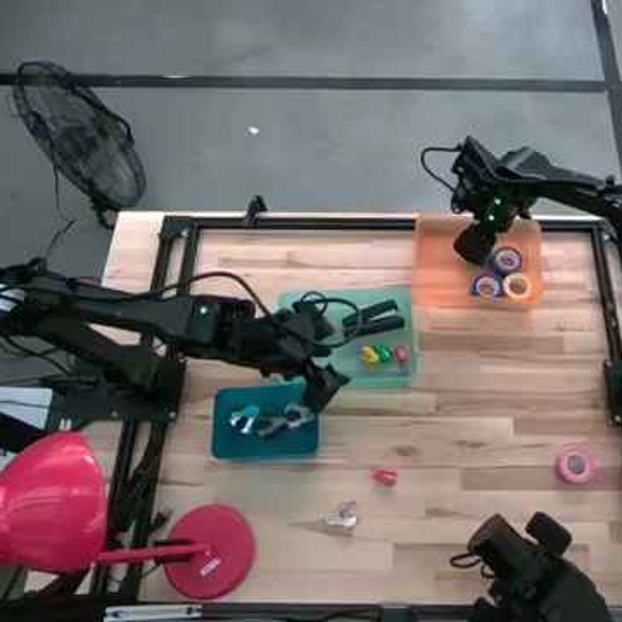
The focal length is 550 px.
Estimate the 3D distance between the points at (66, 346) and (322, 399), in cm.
37.7
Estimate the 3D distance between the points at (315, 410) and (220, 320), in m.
0.181
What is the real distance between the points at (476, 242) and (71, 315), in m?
0.656
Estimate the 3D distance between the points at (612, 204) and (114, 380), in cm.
79.9
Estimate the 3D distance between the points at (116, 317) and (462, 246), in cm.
58.9
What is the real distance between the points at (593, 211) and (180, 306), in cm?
57.5
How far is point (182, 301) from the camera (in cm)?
68.4
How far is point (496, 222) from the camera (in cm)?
98.5
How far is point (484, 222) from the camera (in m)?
1.008
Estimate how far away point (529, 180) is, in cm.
83.2
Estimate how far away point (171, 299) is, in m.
0.683
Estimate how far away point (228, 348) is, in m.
0.687
